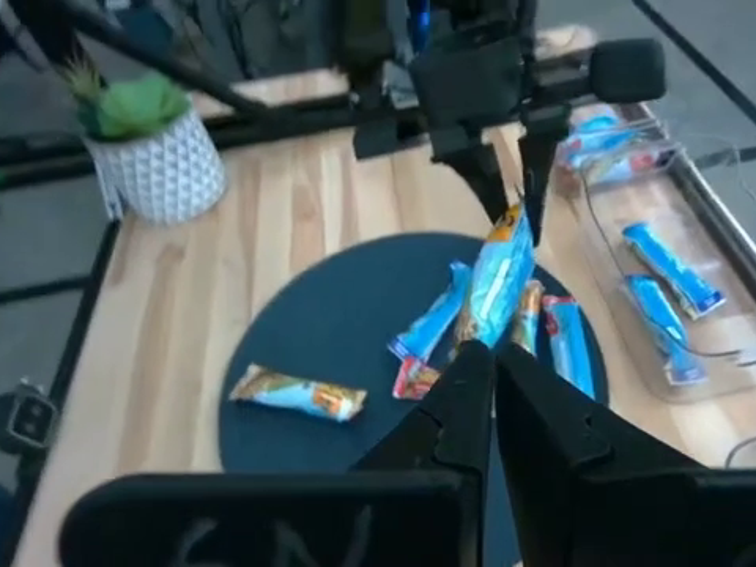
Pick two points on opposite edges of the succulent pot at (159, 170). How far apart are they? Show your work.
Real size: about 15.5 cm
Edges: (103, 189), (218, 156)
Size in pixels = sqrt((218 - 103)^2 + (189 - 156)^2) = 120 px
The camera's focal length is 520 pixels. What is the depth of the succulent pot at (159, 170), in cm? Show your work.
Distance = focal length * real size / size in pixels = 520 * 15.5 / 120 = 67.2 cm
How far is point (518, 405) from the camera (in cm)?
8.2
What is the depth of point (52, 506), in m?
0.45
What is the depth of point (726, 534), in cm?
3.5
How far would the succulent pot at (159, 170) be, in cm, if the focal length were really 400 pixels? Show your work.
Distance = focal length * real size / size in pixels = 400 * 15.5 / 120 = 51.7 cm
